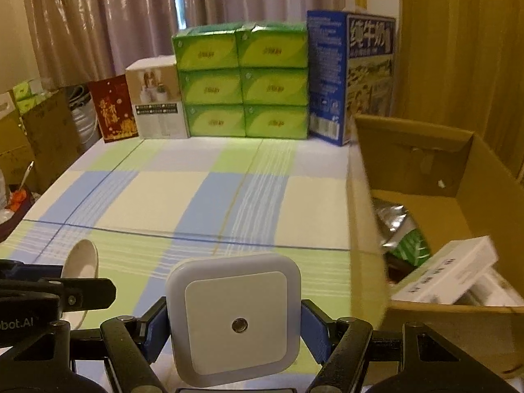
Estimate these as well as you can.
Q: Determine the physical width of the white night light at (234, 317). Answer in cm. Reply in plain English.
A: Around 5.3 centimetres, I'd say.
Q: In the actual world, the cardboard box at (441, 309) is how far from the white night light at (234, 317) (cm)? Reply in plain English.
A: I get 13.7 centimetres.
